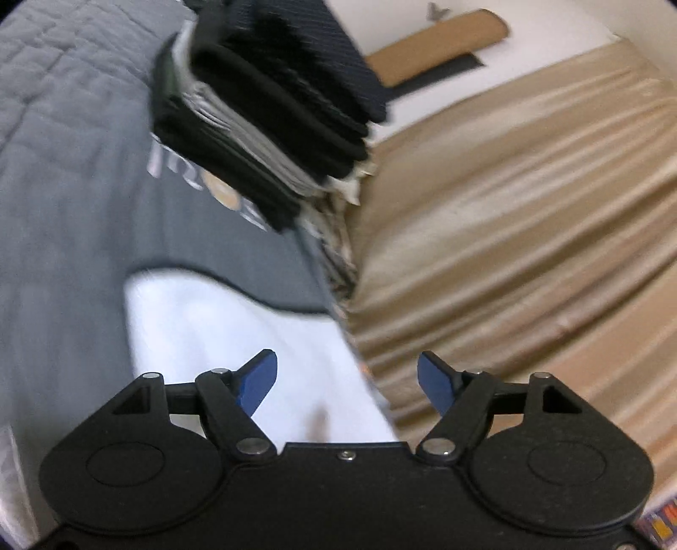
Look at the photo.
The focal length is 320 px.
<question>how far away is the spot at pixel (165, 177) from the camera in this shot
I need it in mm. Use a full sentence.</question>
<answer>The range from the camera to the spot at pixel (165, 177) is 223 millimetres.</answer>
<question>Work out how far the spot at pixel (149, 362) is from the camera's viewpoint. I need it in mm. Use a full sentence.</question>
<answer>The spot at pixel (149, 362) is at a depth of 137 millimetres.</answer>
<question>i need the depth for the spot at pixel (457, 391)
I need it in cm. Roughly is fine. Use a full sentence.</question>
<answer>The camera sees the spot at pixel (457, 391) at a depth of 10 centimetres.</answer>
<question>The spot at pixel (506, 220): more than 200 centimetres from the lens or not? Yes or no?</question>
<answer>no</answer>
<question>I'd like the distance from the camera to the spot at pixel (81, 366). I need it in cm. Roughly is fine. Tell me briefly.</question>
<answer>The depth of the spot at pixel (81, 366) is 10 centimetres.</answer>
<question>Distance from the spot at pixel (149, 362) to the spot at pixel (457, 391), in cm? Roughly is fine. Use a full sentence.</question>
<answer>As the crow flies, the spot at pixel (457, 391) to the spot at pixel (149, 362) is 14 centimetres.</answer>
